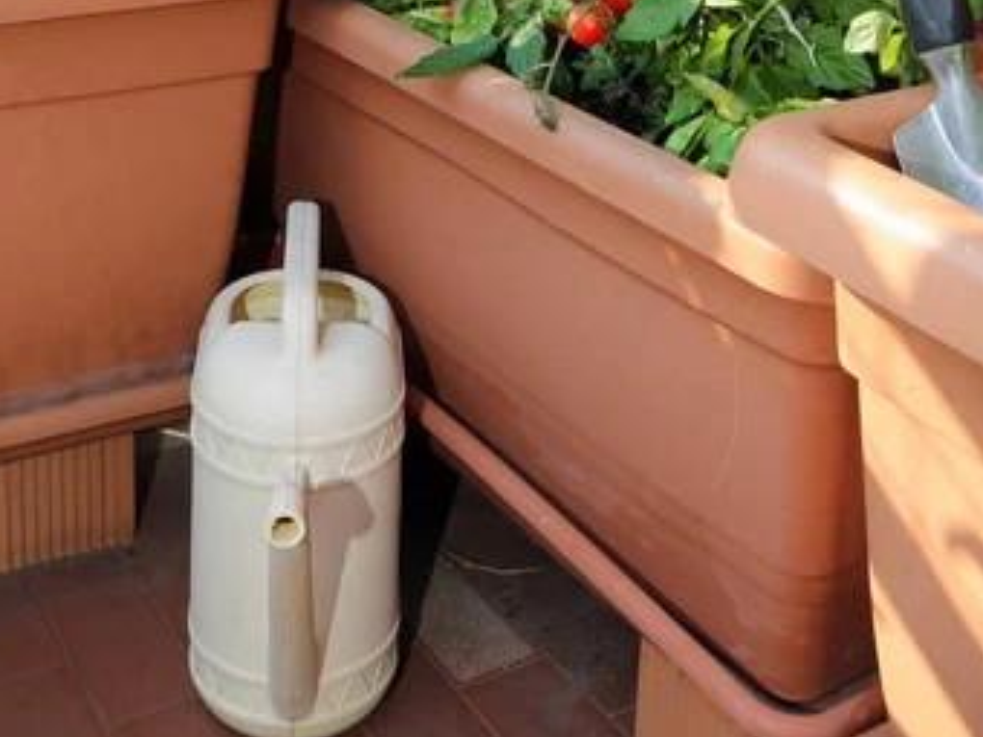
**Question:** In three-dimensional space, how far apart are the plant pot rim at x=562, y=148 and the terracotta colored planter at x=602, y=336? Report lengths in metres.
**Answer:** 0.13 m

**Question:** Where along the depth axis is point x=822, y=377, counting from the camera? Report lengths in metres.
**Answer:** 1.67 m

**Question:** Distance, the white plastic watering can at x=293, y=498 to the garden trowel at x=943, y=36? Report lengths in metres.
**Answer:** 0.51 m

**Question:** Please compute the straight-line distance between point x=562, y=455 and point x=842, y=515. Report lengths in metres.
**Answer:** 0.26 m

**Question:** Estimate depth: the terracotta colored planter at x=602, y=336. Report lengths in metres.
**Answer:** 1.83 m

